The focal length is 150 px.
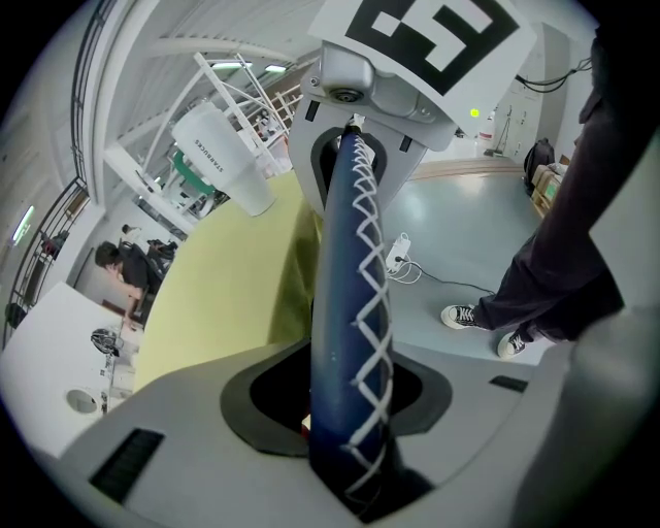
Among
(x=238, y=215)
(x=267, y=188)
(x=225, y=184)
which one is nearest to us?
(x=225, y=184)

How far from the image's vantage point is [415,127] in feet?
0.290

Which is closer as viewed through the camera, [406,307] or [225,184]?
[225,184]

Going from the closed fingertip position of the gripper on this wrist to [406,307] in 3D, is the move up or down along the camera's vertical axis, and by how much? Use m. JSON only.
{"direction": "down", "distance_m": 0.201}

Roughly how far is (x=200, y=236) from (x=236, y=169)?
1.198ft

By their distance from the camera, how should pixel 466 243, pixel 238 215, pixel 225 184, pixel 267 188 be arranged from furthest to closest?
pixel 466 243, pixel 238 215, pixel 267 188, pixel 225 184

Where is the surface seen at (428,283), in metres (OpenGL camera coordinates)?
(0.536, -0.125, -0.790)

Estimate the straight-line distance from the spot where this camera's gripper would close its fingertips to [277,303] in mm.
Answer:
90

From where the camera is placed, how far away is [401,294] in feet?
2.709

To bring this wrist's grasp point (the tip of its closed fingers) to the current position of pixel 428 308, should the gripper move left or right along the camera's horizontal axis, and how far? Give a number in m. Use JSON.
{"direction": "right", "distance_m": 0.496}

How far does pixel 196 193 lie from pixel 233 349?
85.95 inches

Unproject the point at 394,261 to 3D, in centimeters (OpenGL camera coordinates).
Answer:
(39.4, -0.4, -95.6)

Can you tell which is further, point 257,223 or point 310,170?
point 257,223

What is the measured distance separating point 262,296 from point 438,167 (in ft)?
6.878

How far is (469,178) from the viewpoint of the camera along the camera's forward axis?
1062 millimetres

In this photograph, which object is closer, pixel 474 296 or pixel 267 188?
pixel 267 188

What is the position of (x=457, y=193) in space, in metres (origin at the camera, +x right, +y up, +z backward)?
(1.034, 0.561, -1.032)

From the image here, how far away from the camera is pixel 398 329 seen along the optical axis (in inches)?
29.29

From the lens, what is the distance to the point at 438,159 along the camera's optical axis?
5.180ft

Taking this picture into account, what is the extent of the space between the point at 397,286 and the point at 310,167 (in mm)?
865

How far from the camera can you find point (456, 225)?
0.897 metres

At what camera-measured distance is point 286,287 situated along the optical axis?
0.605 feet

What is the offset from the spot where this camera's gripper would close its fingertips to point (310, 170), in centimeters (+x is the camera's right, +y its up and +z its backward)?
(-2.7, 13.3, -1.5)

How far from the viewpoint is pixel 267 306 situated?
164 millimetres

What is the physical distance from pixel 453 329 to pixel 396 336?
0.293 m

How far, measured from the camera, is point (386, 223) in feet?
3.827

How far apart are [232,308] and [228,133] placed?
258 mm
